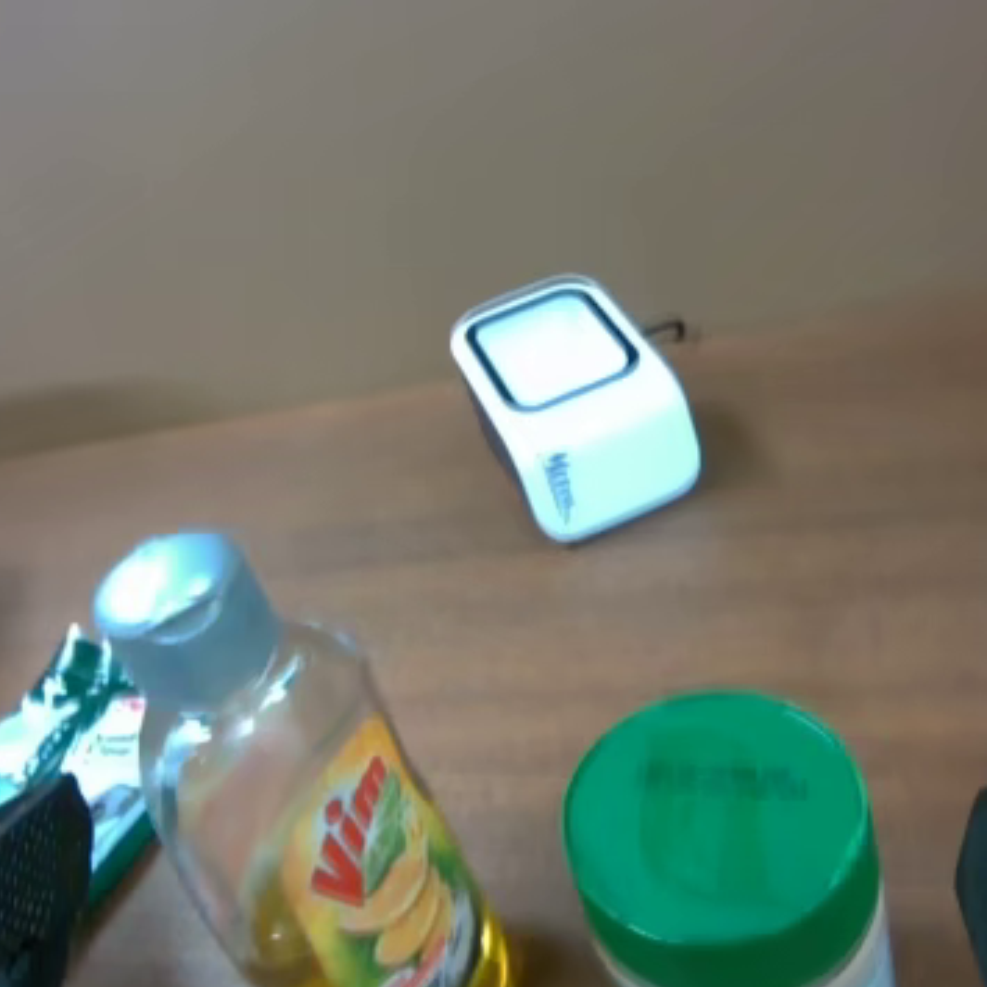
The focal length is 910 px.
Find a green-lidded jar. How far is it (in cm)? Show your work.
Position in the image: (721, 857)
Opposite edges: (565, 846), (874, 846)
Span in the image = 874 - 565 = 309 px
True span ≈ 6.3 cm
Depth = focal length * true span / span in the image = 910 * 6.3 / 309 = 18.6 cm
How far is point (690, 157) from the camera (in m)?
0.553
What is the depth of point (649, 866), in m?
0.185
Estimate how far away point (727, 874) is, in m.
0.180
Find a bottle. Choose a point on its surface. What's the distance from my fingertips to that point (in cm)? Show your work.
Where the fingertips would meet: at (522, 829), depth ≈ 9.5 cm
Bottle: at (301, 832), depth ≈ 19.0 cm
Forward = object depth - fingertip depth = 19.0 - 9.5 = 9.5 cm
Right of the fingertips ≈ -4.7 cm
Down from the fingertips ≈ 3.6 cm
Distance = sqrt(forward^2 + right^2 + down^2) = sqrt(9.5^2 + (-4.7)^2 + 3.6^2) = 11.2 cm
